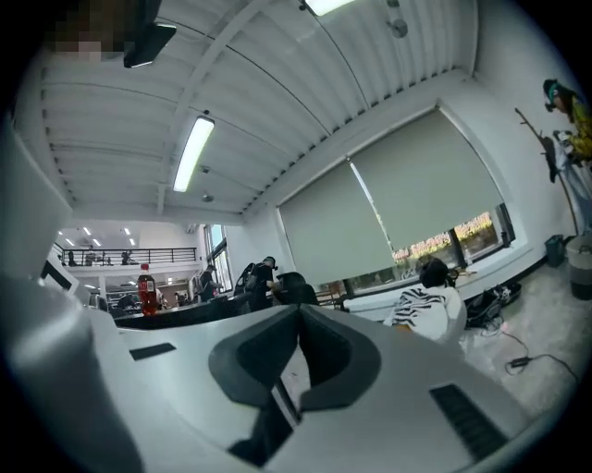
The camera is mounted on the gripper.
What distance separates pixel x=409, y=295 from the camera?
120.2 centimetres
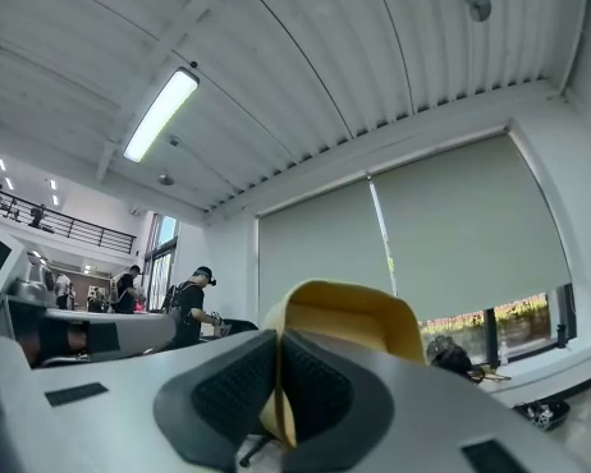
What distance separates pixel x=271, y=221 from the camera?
279.3 centimetres
